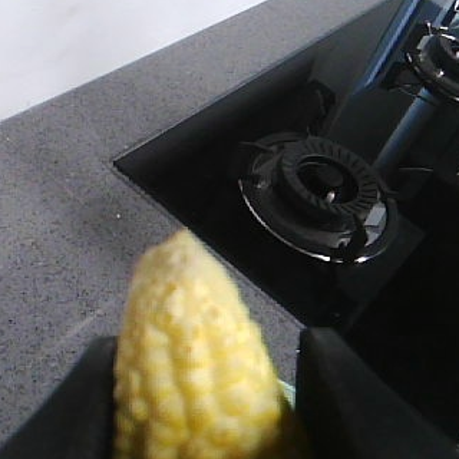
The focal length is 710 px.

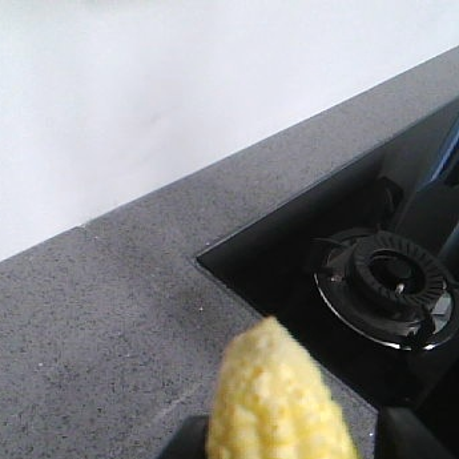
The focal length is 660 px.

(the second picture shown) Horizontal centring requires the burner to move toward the left.
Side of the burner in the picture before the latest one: right.
